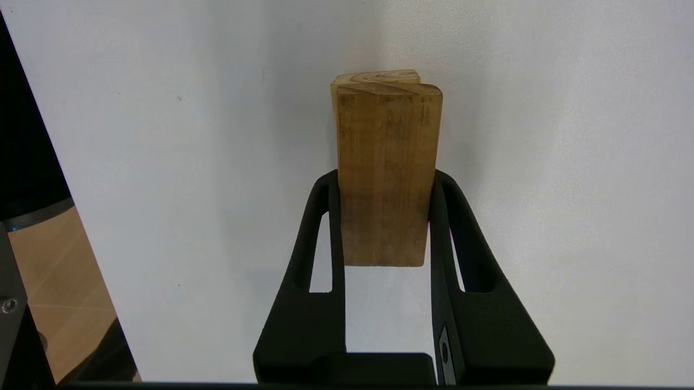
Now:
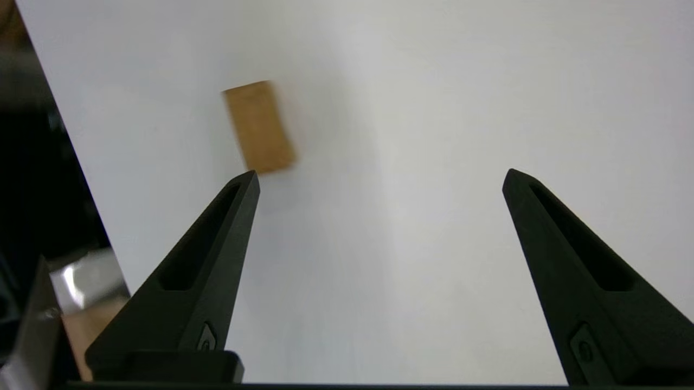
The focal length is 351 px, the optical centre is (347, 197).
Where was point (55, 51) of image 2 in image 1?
out of view
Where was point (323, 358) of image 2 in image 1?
out of view
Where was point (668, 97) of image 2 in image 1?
out of view
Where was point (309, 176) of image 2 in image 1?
hidden
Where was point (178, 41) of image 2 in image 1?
out of view
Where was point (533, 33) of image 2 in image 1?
out of view
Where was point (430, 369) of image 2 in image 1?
out of view
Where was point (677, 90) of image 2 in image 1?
out of view
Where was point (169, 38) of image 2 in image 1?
out of view
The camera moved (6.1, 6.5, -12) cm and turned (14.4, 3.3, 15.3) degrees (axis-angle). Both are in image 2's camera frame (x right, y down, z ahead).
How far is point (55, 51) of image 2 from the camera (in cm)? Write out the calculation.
Match in image 1: out of view, so can't triangulate
Depth by eye ≈ 28.3 cm
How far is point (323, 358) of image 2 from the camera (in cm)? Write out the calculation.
Match in image 1: out of view, so can't triangulate
Depth by eye ≈ 34.4 cm
